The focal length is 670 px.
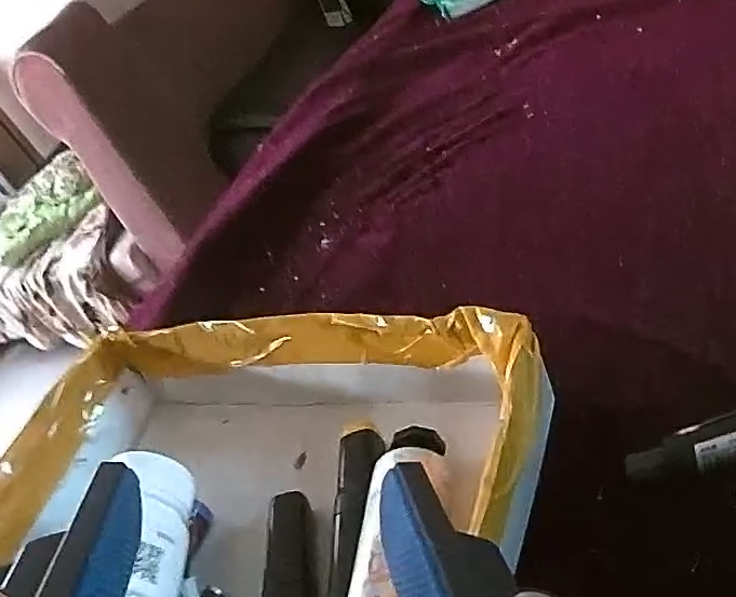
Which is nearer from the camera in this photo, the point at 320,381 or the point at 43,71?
the point at 320,381

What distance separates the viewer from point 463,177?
32.4cm

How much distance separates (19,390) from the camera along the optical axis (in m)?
2.109

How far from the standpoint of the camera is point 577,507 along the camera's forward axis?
0.173m

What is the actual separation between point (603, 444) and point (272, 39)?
153.3 centimetres

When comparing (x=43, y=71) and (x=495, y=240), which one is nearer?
(x=495, y=240)

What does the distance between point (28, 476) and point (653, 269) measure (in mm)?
248

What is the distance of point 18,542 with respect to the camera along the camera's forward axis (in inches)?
8.76

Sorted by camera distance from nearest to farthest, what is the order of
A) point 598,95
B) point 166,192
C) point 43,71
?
point 598,95
point 43,71
point 166,192

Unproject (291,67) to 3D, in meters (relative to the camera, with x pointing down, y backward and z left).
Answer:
(-0.512, -1.408, 0.158)

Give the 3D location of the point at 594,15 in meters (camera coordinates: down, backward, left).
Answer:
(-0.176, -0.379, -0.149)

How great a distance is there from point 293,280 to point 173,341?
8.9 cm

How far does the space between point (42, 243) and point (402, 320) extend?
6.587 feet

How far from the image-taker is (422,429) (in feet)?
0.640

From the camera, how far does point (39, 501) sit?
23.3cm

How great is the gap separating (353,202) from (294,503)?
19.1 centimetres

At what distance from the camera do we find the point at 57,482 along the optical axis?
24.1cm

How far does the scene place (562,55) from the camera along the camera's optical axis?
0.364 m

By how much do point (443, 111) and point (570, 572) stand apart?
28.6 cm

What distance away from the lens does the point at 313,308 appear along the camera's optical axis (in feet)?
0.995

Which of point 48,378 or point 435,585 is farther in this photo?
point 48,378

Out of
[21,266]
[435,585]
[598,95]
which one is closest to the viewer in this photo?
[435,585]

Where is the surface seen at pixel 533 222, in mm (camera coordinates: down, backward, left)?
(-31, -273, -70)
